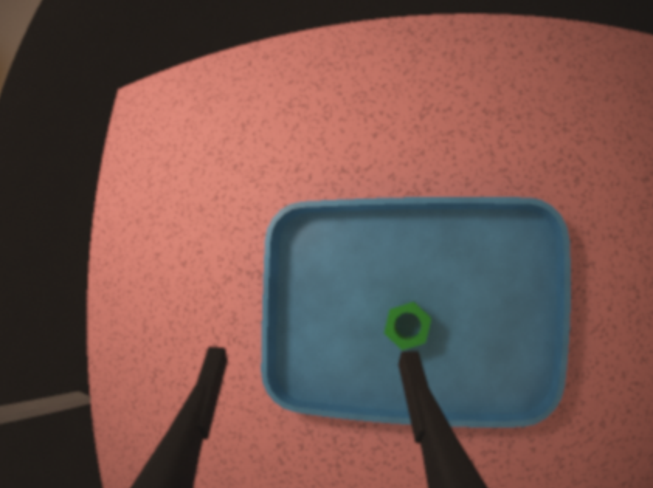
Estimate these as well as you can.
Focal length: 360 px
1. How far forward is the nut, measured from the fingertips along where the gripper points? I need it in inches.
5.5 inches
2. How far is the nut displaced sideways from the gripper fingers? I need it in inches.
Right: 2.9 inches
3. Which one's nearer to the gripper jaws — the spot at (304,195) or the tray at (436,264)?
The tray
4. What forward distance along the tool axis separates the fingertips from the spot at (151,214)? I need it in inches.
12.7 inches
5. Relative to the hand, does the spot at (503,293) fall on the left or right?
Right
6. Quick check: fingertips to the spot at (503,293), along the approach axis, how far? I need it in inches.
6.1 inches
